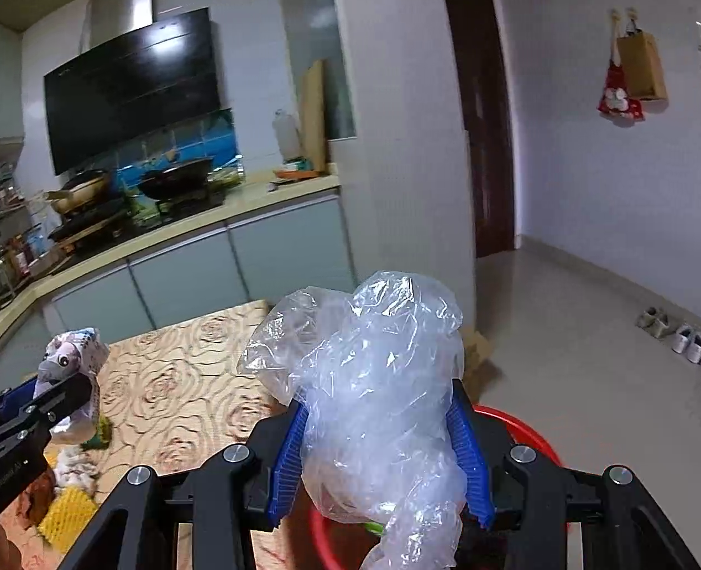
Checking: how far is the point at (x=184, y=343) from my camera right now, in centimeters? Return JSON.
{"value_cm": 49.9}
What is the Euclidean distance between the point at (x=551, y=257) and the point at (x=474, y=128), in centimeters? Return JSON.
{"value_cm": 98.2}
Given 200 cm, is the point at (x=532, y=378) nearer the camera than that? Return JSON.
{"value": true}
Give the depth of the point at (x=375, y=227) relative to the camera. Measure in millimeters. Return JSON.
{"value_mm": 928}
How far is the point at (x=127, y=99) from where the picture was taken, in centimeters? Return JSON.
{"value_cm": 108.6}
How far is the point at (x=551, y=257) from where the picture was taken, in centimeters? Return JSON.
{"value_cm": 197.8}
